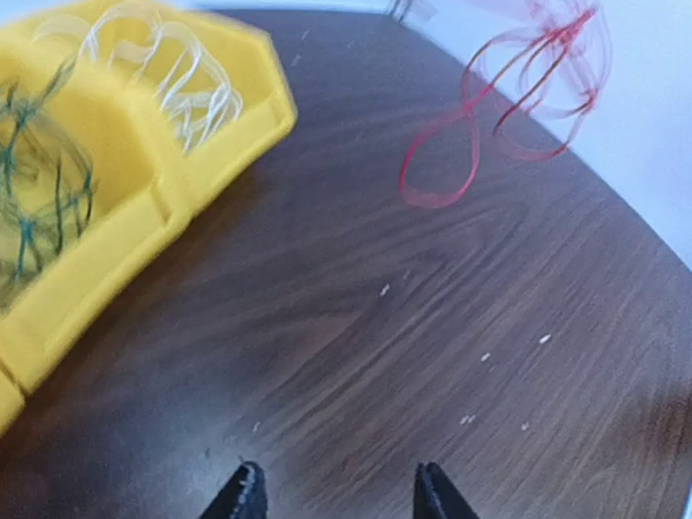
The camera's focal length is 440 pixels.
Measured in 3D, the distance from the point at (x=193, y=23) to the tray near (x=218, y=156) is 11.4 cm.
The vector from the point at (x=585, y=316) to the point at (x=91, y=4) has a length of 44.1 cm.
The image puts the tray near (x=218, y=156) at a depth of 23.4 cm.
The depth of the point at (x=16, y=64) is 17.8 cm.
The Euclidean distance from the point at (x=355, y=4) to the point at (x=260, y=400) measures 67.3 cm.
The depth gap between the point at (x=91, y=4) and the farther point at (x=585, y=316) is 8.4 cm.
